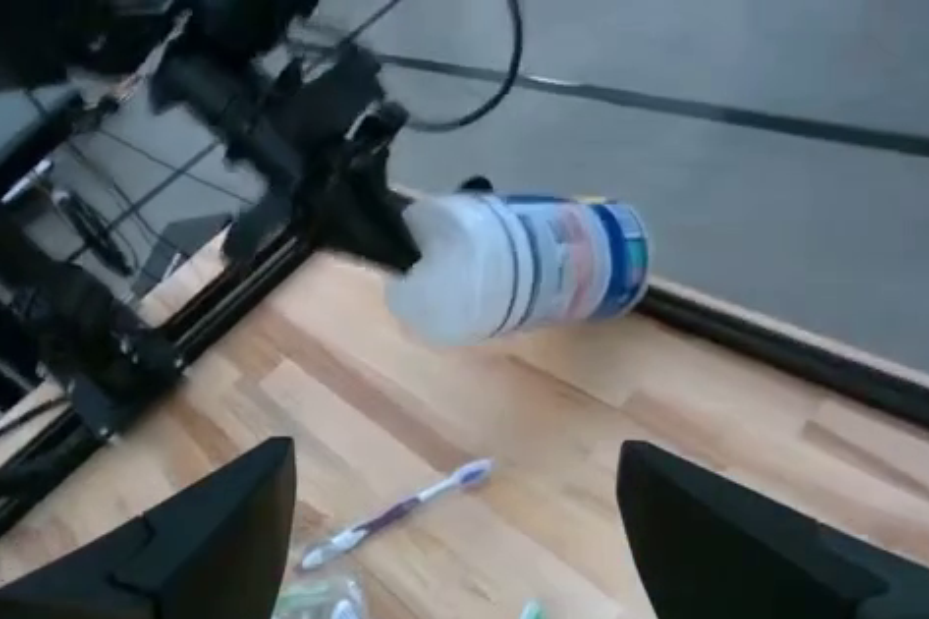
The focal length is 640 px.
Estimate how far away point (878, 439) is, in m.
0.444
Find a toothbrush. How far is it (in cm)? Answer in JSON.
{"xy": [472, 472], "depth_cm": 52.3}
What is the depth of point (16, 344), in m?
1.079
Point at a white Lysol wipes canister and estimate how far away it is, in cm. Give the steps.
Pixel: (535, 262)
Edge pixels: (517, 195), (517, 329)
Size in pixels = 329 - 195 = 134 px
Physical size ≈ 10.5 cm
Depth = focal length · physical size / size in pixels = 640 · 10.5 / 134 = 50.1 cm
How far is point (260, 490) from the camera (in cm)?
8.6
